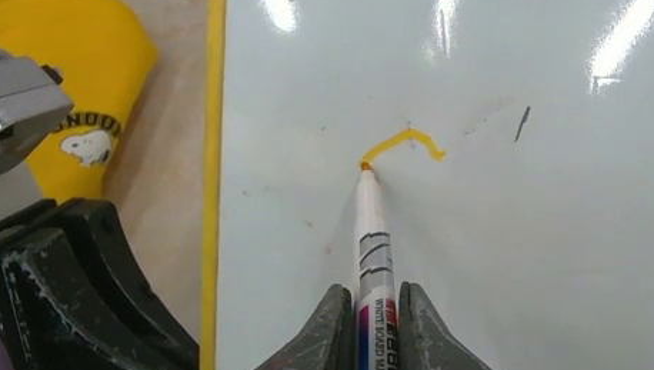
Input: What's the distance between the surface at (526, 253) and the surface at (590, 70)? I need it in millimeters.
Output: 60 mm
Input: Compute the norm of the vector from the surface at (643, 200) to the surface at (290, 220). I need it in millimeters.
Output: 113 mm
Input: Can you see whether the surface at (294, 129) or the surface at (590, 70) is farther from the camera?
Output: The surface at (294, 129)
Input: is the camera less than 1000 mm away from the surface at (122, 27)
(yes/no)
Output: Yes
Input: Where along the depth axis is the surface at (183, 136), counting from the camera? I need it in millimeters.
Output: 470 mm
Input: Camera-to-surface at (643, 200) range? I need it in millimeters.
Output: 175 mm
